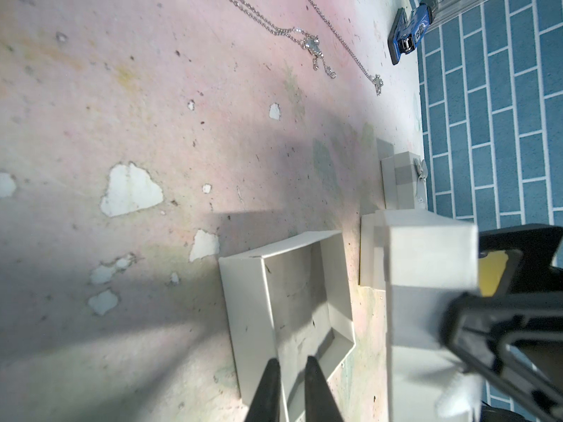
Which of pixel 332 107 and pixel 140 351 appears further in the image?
pixel 332 107

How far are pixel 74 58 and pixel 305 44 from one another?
0.500ft

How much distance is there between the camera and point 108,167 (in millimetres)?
84

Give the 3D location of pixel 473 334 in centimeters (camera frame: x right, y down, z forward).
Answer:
(5.8, 3.5, 6.6)

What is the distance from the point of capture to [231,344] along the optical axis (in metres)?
0.112

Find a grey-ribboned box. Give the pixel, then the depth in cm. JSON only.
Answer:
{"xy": [401, 183], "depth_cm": 29.1}

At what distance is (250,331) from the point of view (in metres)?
0.102

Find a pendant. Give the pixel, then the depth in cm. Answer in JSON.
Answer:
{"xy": [313, 42], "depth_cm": 19.4}

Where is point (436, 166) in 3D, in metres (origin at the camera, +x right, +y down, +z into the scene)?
(0.396, -0.104, 0.591)

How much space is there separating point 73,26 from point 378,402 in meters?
0.344

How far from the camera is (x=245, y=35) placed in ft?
0.459

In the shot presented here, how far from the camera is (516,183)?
19.38 inches

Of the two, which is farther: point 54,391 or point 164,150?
point 164,150

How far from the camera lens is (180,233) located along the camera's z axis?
100 millimetres

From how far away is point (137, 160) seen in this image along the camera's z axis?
3.59 inches

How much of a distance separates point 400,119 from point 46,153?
44.8 centimetres

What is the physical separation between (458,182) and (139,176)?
2.218 feet

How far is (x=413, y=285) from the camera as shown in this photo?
74mm
